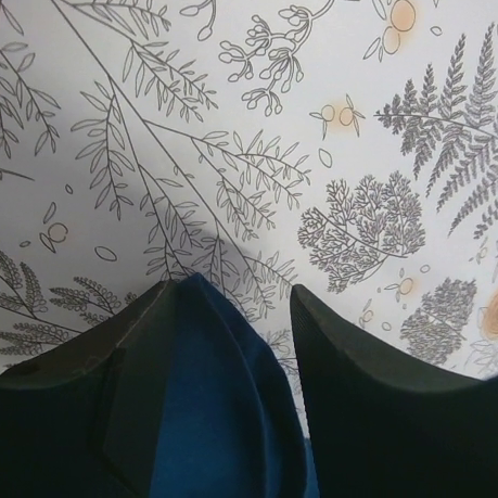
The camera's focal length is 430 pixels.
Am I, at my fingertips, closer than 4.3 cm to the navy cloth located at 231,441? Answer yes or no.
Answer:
no
